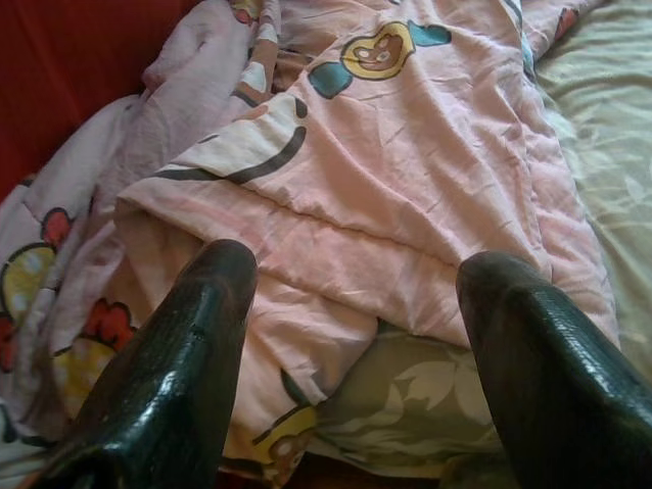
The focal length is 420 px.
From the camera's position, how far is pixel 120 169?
13.74 inches

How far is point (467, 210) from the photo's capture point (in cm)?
30.0

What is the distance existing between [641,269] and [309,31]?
422mm

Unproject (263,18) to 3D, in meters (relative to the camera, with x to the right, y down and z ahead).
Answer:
(-0.078, -0.280, 0.506)

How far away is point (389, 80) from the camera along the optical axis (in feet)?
1.19

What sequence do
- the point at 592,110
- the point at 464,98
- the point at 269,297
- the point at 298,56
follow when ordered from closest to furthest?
the point at 269,297 < the point at 464,98 < the point at 592,110 < the point at 298,56

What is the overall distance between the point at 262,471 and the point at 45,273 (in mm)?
228

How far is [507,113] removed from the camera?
1.124ft

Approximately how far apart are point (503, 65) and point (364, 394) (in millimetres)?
305

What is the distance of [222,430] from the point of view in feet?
0.25

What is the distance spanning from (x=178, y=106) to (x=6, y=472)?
0.31 m

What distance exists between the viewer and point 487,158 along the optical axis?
32.0cm

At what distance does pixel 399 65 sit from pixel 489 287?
13.04 inches

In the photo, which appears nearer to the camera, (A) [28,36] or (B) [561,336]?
(B) [561,336]

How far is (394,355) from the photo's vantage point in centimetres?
30.0

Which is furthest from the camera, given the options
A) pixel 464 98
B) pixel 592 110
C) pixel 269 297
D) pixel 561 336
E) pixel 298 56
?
pixel 298 56

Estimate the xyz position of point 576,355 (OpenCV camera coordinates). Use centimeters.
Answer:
(3.7, 1.6, 6.0)

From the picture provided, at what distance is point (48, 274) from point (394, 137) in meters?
0.30

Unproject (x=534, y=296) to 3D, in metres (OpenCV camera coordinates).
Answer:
(0.037, 0.009, 0.071)

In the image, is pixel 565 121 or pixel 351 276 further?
pixel 565 121

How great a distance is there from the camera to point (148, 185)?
11.31 inches

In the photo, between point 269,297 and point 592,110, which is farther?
point 592,110

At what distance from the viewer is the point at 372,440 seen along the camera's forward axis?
353mm
